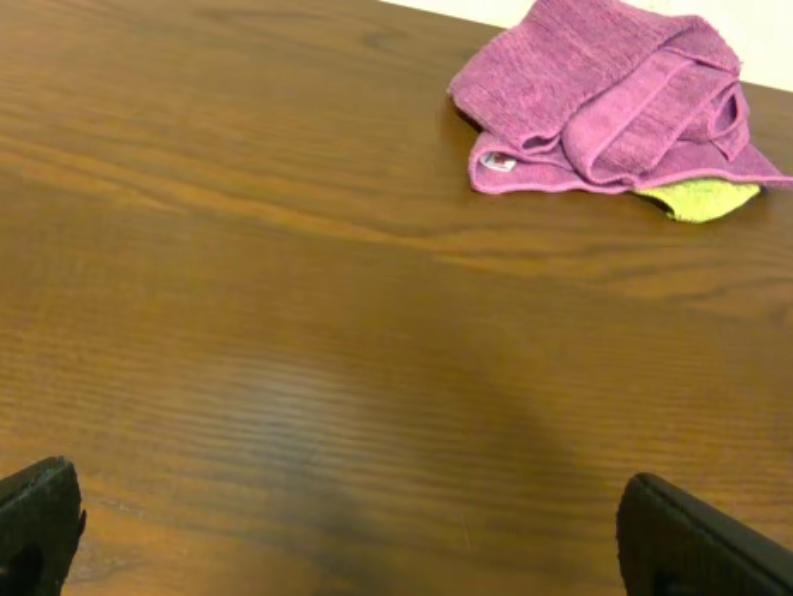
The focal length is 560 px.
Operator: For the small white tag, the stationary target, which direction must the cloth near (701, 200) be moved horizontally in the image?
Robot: left
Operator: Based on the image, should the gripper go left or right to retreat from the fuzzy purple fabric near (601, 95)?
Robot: left
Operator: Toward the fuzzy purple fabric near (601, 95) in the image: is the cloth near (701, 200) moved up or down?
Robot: up
